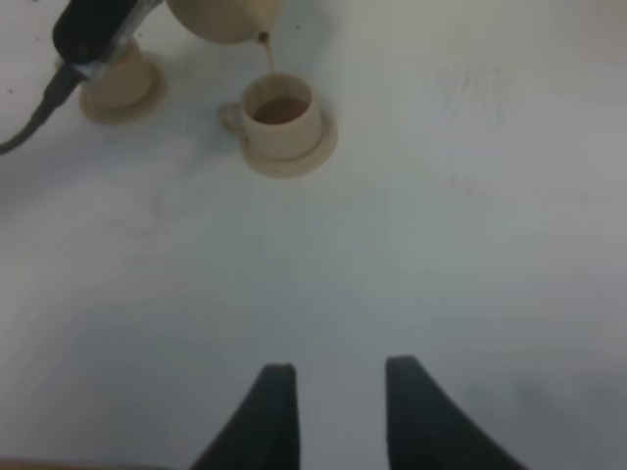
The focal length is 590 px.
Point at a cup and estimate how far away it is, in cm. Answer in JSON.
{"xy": [288, 141], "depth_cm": 36.6}
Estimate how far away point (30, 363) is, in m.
0.336
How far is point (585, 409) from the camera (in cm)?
10.4
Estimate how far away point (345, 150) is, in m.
0.391
